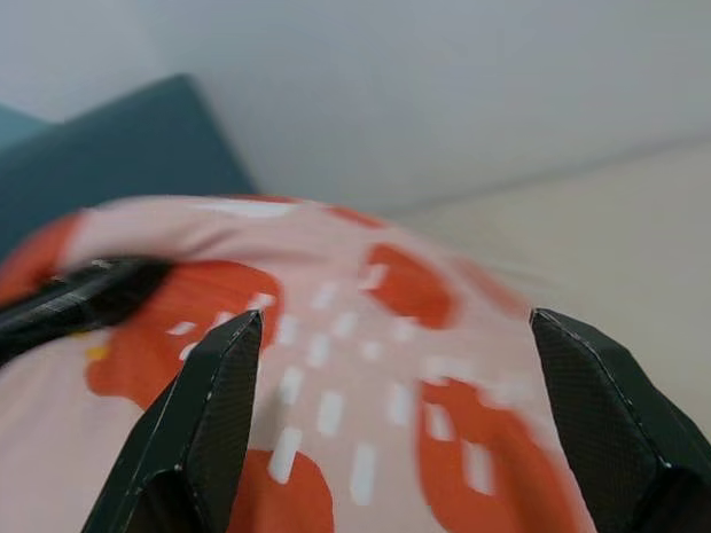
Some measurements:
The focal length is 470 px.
How much distance separates the camera from point (403,138)? Tell me briefly.
=> Around 87.3 centimetres.
How far is point (301,109) away from point (135,63)? Tell me briefly.
=> Somewhere around 33.6 centimetres.
How much distance separates the camera from point (301,109)? Answer in a sentence.
=> Point (301,109) sits about 87.8 centimetres away.
How far off is point (389,154) from whoever took this picture? Answer in a sentence.
=> It's roughly 89.4 centimetres from the lens.
If you measured from the camera, would point (215,337) or point (595,153) be closer? Tell me briefly.
=> Point (215,337).
Distance of point (587,124) from the lens? Tell me briefly.
=> Close to 81.4 centimetres.
